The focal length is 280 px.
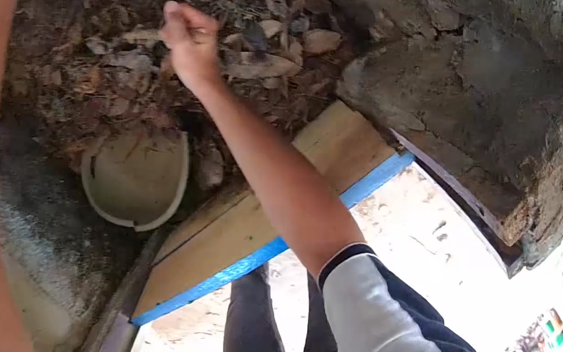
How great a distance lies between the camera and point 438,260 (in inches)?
56.14

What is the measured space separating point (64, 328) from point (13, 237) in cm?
27.4

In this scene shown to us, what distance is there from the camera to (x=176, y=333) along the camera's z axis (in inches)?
67.44

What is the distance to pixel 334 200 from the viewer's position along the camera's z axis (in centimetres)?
31.3

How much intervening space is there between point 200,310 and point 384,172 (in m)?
1.59

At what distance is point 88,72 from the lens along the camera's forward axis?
1.818ft

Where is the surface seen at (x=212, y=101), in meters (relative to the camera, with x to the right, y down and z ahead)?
(-0.085, -0.094, 0.333)

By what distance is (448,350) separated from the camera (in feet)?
0.58

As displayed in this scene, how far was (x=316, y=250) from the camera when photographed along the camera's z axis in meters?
0.31

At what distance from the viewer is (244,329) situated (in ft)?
1.85

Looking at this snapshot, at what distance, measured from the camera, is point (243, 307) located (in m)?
0.64

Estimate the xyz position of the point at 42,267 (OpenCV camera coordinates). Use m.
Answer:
(-0.613, 0.248, 0.495)

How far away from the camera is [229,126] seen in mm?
333

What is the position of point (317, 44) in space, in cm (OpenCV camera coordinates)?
(8.6, -29.0, 56.5)

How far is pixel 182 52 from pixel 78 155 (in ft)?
2.64
